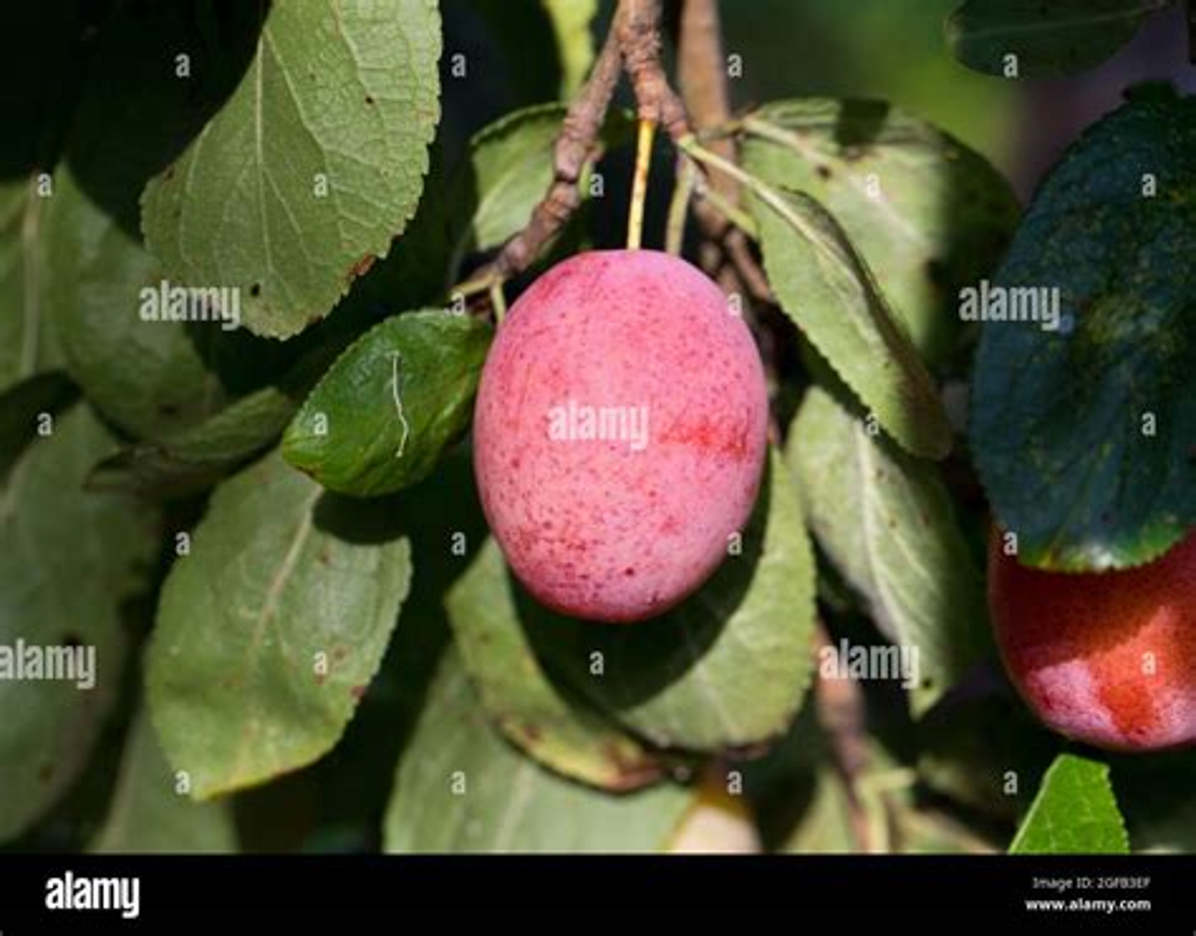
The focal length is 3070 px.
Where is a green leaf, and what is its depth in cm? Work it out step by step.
Pixel: (271, 626)
Edge pixels: (198, 798), (329, 495)
Span in the image = √((329 - 198)² + (798 - 495)²) = 330 px
True span ≈ 4.4 cm
Distance = focal length × true span / span in the image = 3070 × 4.4 / 330 = 40.9 cm
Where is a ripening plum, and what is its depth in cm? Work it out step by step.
Pixel: (619, 432)
Edge pixels: (601, 619), (637, 251)
Span in the image = √((637 - 601)² + (619 - 251)²) = 370 px
True span ≈ 4.4 cm
Distance = focal length × true span / span in the image = 3070 × 4.4 / 370 = 36.5 cm
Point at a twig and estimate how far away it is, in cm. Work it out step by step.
Pixel: (563, 165)
Edge pixels: (505, 278), (616, 36)
Span in the image = √((616 - 505)² + (278 - 36)²) = 266 px
True span ≈ 3.3 cm
Distance = focal length × true span / span in the image = 3070 × 3.3 / 266 = 38.1 cm
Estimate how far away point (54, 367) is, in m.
0.436
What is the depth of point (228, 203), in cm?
37.4
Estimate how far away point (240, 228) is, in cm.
37.3
